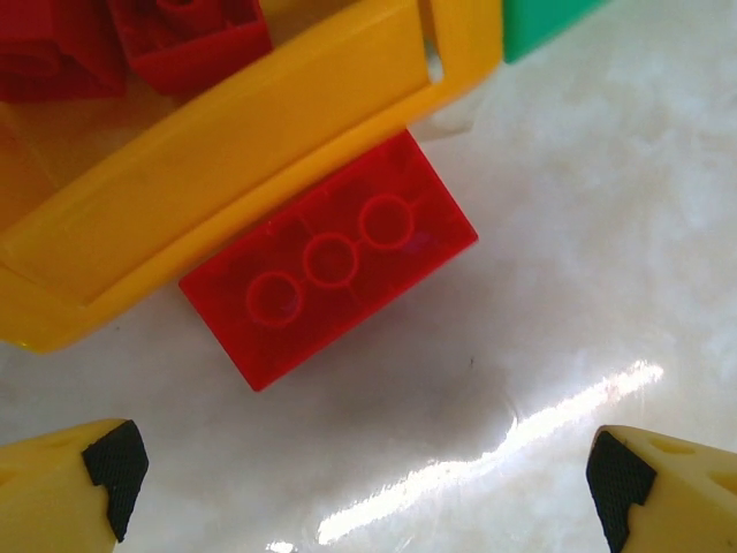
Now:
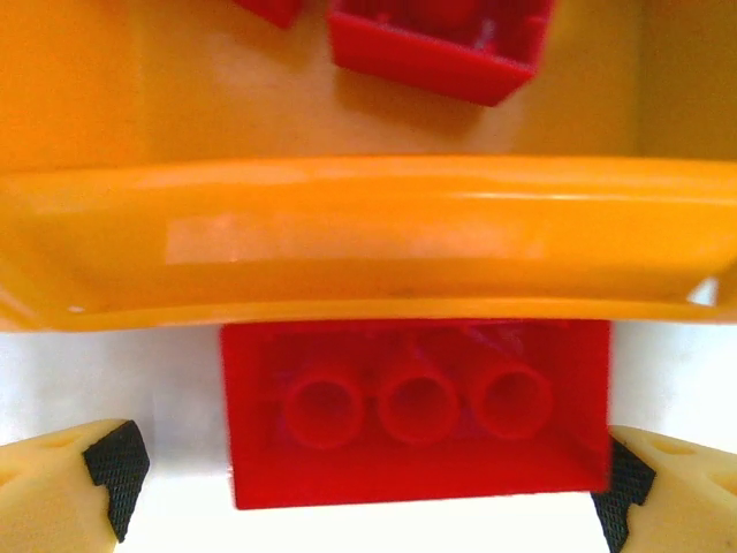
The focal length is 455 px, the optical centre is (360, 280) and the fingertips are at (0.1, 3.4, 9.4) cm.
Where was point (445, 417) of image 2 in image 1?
[352, 255]
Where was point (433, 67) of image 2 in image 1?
[212, 57]
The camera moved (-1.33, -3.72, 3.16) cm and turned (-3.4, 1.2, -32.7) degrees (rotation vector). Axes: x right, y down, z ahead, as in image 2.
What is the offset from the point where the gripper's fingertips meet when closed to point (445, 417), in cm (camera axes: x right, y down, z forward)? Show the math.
In image 1: (352, 255)
Lens distortion: small
Corrected for the turn = (352, 255) rotated by (3.4, -1.2, 32.7) degrees = (365, 226)
Parallax in y = 226 - 417 = -191 px
Pixels from centre = 226 - 280 = -54 px
Depth = (focal length · move down - pixels from centre · move ahead) / parallax = (455 · (-3.72) - (-54) · 3.16) / (-191) = (-1692.6 - (-170.64)) / (-191) = -1521.96 / (-191) = 8.0 cm
Right of the camera = (x - centre x) · depth / focal length = (445 - 360) · 8.0 / 455 = 1.5 cm
Down from the camera = (y - centre y) · depth / focal length = (417 - 280) · 8.0 / 455 = 2.4 cm
From the fingertips = (right, down, depth) - fingertips = (1.5, 2.4, 8.0) - (0.1, 3.4, 9.4) = (1.4, -1.0, -1.4) cm
If I closed now, would that point be between the fingertips? maybe
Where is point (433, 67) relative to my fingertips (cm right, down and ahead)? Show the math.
In image 1: (212, 57)
Lens distortion: small
Corrected for the turn = (212, 57) rotated by (3.4, -1.2, 32.7) degrees = (354, -27)
Parallax in y = -27 - 67 = -94 px
Pixels from centre = -27 - 280 = -307 px
Depth = (focal length · move down - pixels from centre · move ahead) / parallax = (455 · (-3.72) - (-307) · 3.16) / (-94) = (-1692.6 - (-970.12)) / (-94) = -722.48 / (-94) = 7.7 cm
Right of the camera = (x - centre x) · depth / focal length = (433 - 360) · 7.7 / 455 = 1.2 cm
Down from the camera = (y - centre y) · depth / focal length = (67 - 280) · 7.7 / 455 = -3.6 cm
From the fingertips = (right, down, depth) - fingertips = (1.2, -3.6, 7.7) - (0.1, 3.4, 9.4) = (1.1, -7.0, -1.7) cm
If I closed now, would that point be between the fingertips? no
